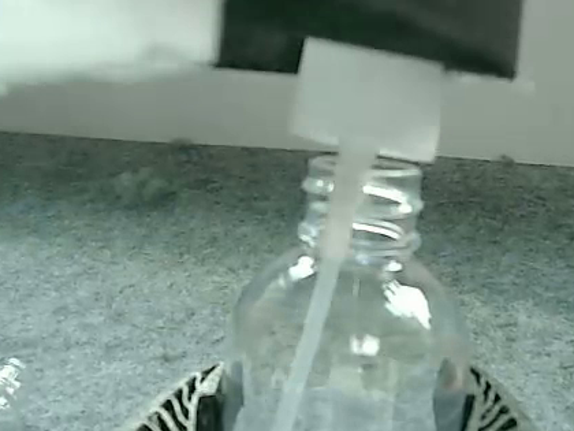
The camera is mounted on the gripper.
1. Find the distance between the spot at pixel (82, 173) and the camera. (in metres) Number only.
0.472
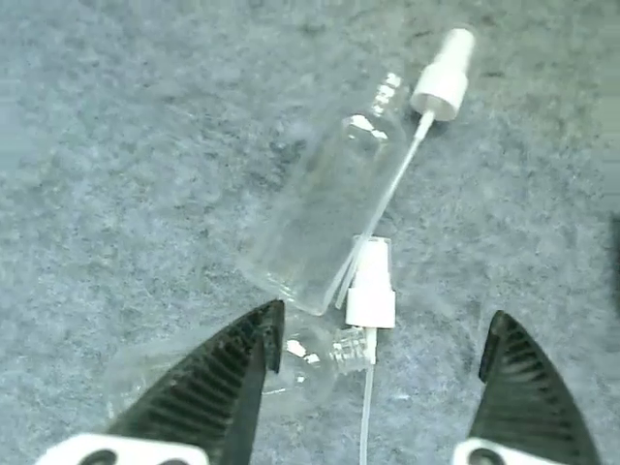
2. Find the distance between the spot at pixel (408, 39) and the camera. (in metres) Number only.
0.221
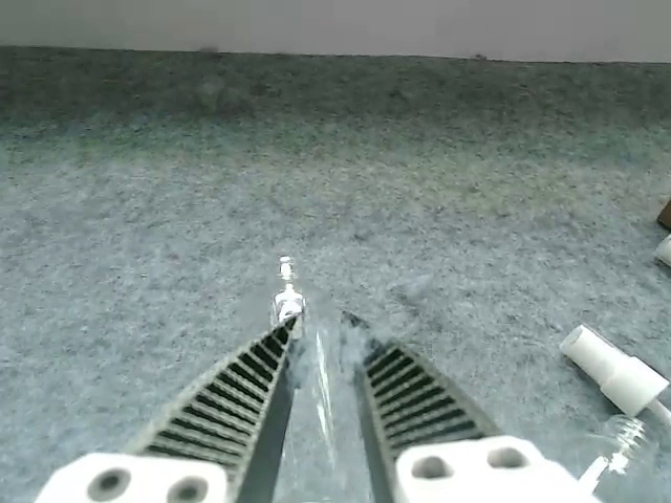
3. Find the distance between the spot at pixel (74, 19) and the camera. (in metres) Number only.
0.386
